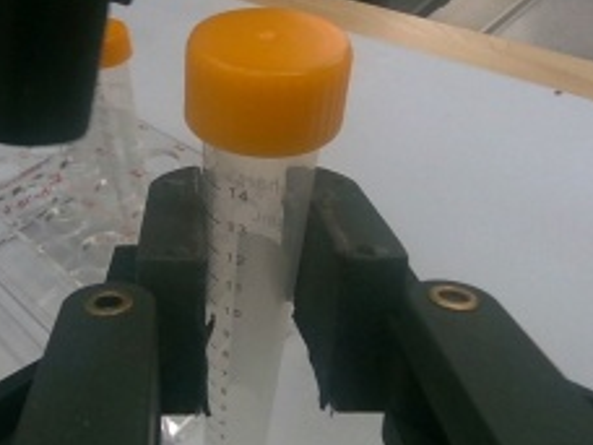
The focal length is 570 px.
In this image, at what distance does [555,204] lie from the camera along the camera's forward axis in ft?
1.085

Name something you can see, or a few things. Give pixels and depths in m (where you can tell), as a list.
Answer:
- clear rack (35, 214)
- orange cap (269, 79): 0.065 m
- tube (245, 339): 0.099 m

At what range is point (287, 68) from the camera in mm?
65

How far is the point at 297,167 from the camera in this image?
0.078 m

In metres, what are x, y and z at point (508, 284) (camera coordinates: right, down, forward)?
(0.098, 0.030, 0.286)

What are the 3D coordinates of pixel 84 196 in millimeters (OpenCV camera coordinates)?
(-84, -10, 215)

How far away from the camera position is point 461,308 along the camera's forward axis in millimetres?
75

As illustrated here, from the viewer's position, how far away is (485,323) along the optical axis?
0.072 meters

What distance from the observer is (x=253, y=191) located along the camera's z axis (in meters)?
0.078

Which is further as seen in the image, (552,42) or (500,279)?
(552,42)

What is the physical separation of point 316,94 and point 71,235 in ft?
0.515

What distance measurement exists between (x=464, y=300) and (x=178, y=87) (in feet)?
1.202

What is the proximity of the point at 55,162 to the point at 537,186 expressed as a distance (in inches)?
10.26

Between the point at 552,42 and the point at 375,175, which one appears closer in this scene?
the point at 375,175

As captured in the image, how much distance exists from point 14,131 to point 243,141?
0.032 metres

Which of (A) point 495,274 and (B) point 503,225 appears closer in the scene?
(A) point 495,274

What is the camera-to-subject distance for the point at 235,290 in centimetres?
9.3

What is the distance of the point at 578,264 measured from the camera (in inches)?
11.73
